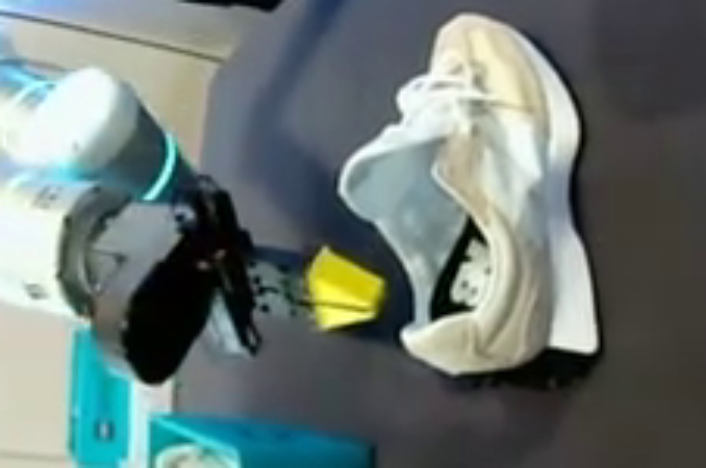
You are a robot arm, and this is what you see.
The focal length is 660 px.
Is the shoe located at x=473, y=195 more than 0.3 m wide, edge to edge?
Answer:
No.
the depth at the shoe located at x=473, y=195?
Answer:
It's 15.8 in away.
